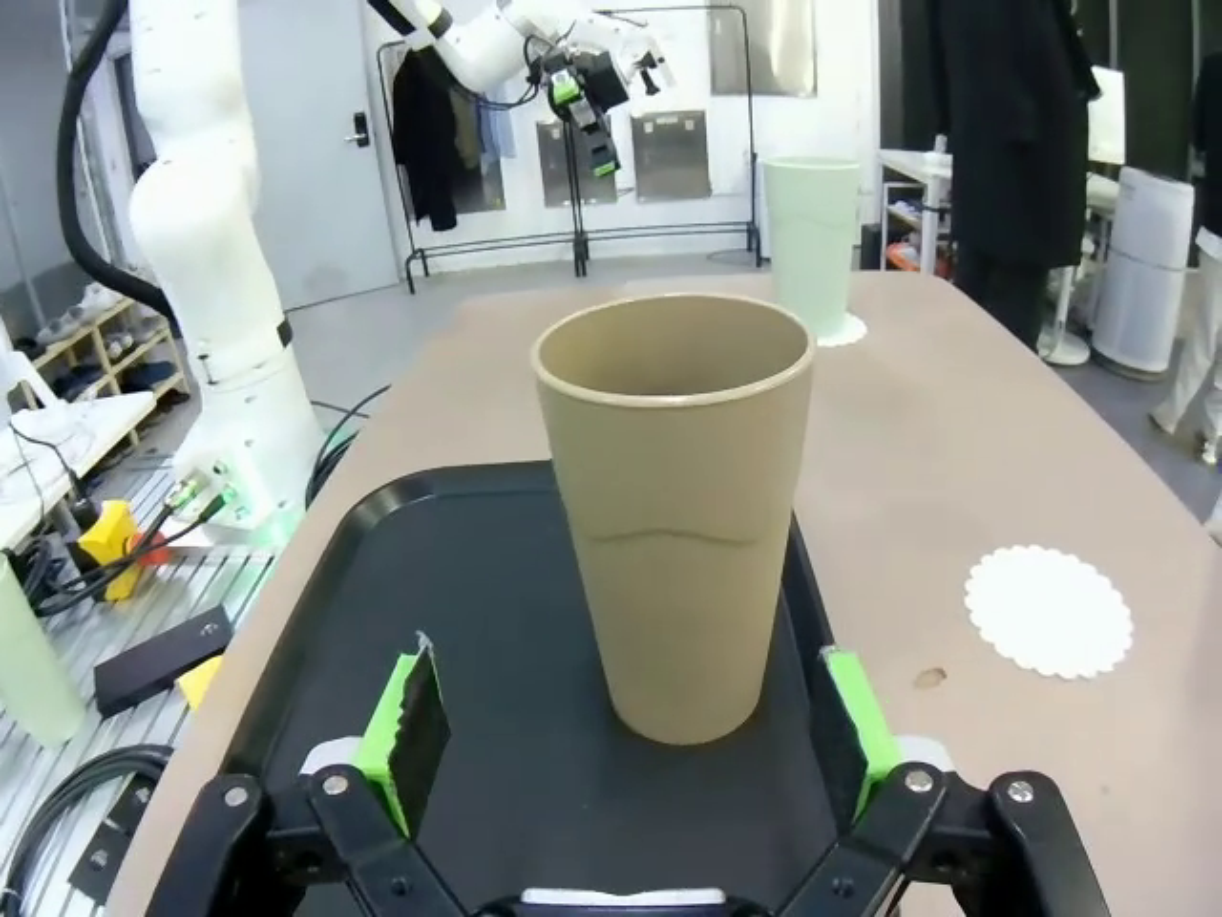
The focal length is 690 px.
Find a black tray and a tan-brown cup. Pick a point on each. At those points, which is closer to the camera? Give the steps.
Black tray: pixel (554, 797), depth: about 24.6 cm
Tan-brown cup: pixel (663, 415), depth: about 17.4 cm
Comparison: 17.4 < 24.6
Answer: tan-brown cup
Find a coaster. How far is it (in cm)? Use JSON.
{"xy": [1051, 612], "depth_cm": 30.0}
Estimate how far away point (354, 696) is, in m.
0.293
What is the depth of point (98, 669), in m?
0.479
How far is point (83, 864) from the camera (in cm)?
32.1
